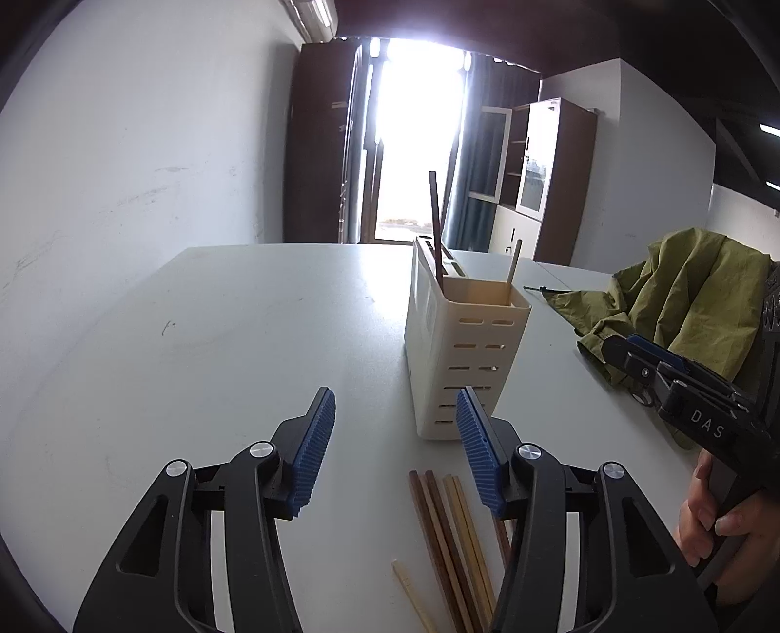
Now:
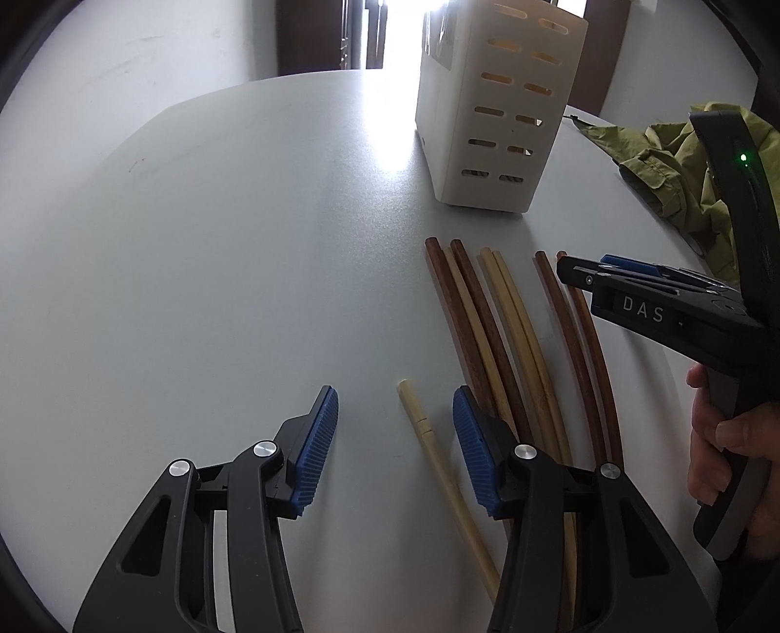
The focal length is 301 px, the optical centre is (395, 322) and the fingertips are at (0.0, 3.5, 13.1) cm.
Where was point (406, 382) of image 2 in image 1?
[397, 561]
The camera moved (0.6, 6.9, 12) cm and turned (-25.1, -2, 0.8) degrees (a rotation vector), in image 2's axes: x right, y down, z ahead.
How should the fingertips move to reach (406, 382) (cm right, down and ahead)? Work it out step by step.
Same point in image 1: (397, 561)
Lens distortion: too large to triangulate
Depth ≈ 12.9 cm
Right of the camera = (x - centre x) · depth / focal length = (406 - 395) · 12.9 / 301 = 0.5 cm
Down from the camera = (y - centre y) · depth / focal length = (382 - 322) · 12.9 / 301 = 2.6 cm
Offset = (right, down, depth) - fingertips = (0.5, 2.6, 12.9) - (0.0, 3.5, 13.1) = (0.5, -0.9, -0.2) cm
Is that point where the fingertips would close? yes
